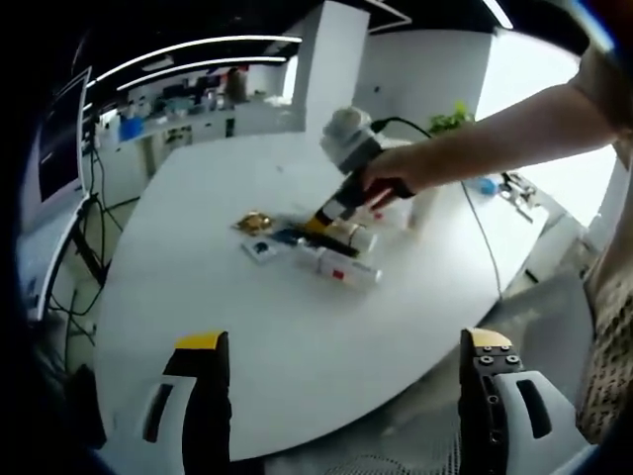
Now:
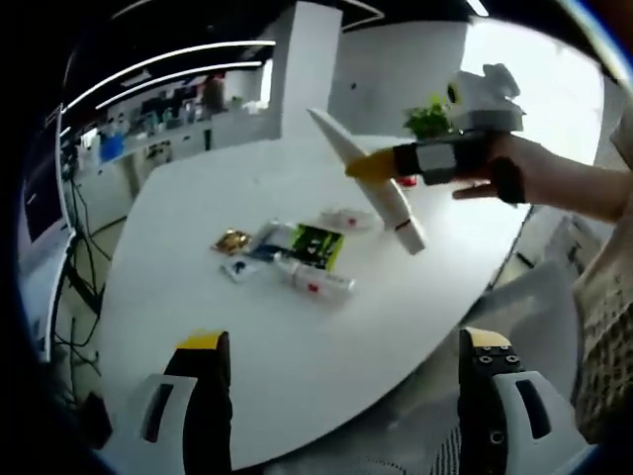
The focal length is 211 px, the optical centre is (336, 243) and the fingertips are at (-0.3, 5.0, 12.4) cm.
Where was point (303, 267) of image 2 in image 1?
[329, 253]
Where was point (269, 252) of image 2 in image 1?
[292, 237]
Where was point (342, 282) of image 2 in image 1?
[369, 271]
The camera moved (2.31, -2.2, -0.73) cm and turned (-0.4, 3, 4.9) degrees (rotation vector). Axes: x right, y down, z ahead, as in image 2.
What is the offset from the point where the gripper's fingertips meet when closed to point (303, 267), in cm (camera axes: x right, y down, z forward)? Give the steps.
Same point in image 1: (329, 253)
Lens distortion: small
With the camera's turn undone = (329, 253) rotated by (0.4, -3, -4.9) degrees = (319, 253)
Disparity in x = 319 - 303 = 16 px
Pixels from centre = 319 - 336 = -17 px
Depth = (focal length * move right - pixels from centre * move ahead) / disparity = (211 * 2.31 - (-17) * (-0.73)) / 16 = (487.41 - 12.41) / 16 = 475 / 16 = 29.7 cm
Right of the camera = (x - centre x) * depth / focal length = (303 - 336) * 29.7 / 211 = -4.6 cm
Down from the camera = (y - centre y) * depth / focal length = (267 - 243) * 29.7 / 211 = 3.4 cm
Offset = (right, down, depth) - fingertips = (-4.6, 3.4, 29.7) - (-0.3, 5.0, 12.4) = (-4.3, -1.6, 17.3) cm
Between the fingers? no
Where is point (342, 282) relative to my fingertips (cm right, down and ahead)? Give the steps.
Same point in image 1: (369, 271)
Lens distortion: small
With the camera's turn undone = (369, 271) rotated by (0.4, -3, -4.9) degrees = (360, 267)
Disparity in x = 360 - 342 = 18 px
Pixels from centre = 360 - 336 = 24 px
Depth = (focal length * move right - pixels from centre * move ahead) / disparity = (211 * 2.31 - 24 * (-0.73)) / 18 = (487.41 - (-17.52)) / 18 = 504.93 / 18 = 28.1 cm
Right of the camera = (x - centre x) * depth / focal length = (342 - 336) * 28.1 / 211 = 0.8 cm
Down from the camera = (y - centre y) * depth / focal length = (282 - 243) * 28.1 / 211 = 5.2 cm
Offset = (right, down, depth) - fingertips = (0.8, 5.2, 28.1) - (-0.3, 5.0, 12.4) = (1.1, 0.2, 15.7) cm
Between the fingers? no
